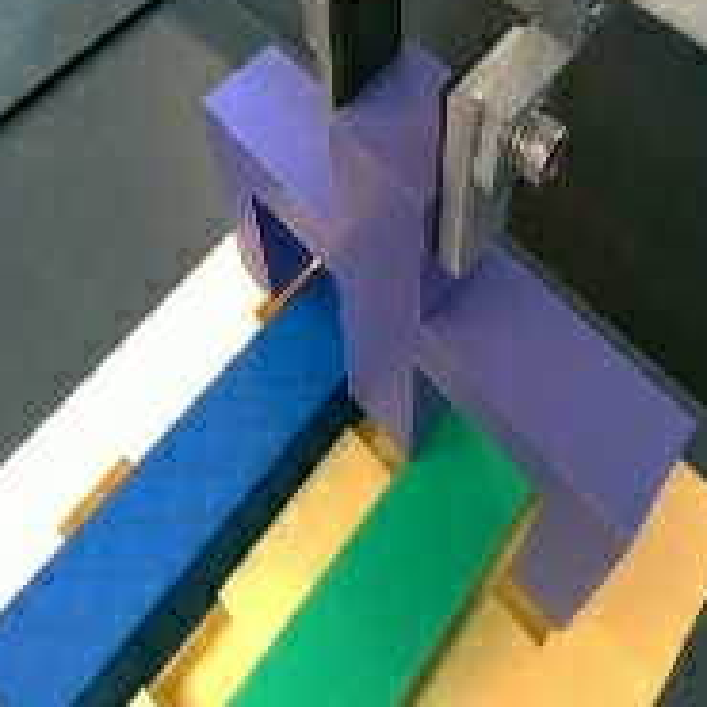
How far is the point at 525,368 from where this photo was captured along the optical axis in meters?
0.153

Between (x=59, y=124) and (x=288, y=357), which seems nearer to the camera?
(x=288, y=357)

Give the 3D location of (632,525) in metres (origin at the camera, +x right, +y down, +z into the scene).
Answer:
(0.064, 0.030, 0.135)

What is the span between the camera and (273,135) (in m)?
0.191

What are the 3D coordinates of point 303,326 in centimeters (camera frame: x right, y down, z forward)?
(-1.9, -0.8, 23.6)

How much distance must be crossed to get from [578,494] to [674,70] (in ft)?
0.531

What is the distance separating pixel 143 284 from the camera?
0.354 meters

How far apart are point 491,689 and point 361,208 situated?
0.133 metres

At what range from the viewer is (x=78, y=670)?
0.194 m

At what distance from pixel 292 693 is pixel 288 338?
0.096 m

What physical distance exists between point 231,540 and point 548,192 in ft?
0.679

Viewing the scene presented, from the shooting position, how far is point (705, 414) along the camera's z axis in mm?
290

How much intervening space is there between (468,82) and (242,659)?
194 mm

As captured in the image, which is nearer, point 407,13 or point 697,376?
point 697,376

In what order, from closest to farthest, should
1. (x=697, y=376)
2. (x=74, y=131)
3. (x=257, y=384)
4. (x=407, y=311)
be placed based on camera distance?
1. (x=407, y=311)
2. (x=257, y=384)
3. (x=697, y=376)
4. (x=74, y=131)

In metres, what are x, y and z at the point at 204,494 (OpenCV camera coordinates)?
(-0.052, 0.037, 0.213)

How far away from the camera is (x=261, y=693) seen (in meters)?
0.185

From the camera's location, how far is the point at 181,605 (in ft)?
0.702

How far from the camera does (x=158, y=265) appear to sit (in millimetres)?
359

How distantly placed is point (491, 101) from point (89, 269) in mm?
313

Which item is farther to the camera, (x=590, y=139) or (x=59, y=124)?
(x=59, y=124)

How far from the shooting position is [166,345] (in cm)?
27.1

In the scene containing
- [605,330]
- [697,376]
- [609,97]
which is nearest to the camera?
[609,97]
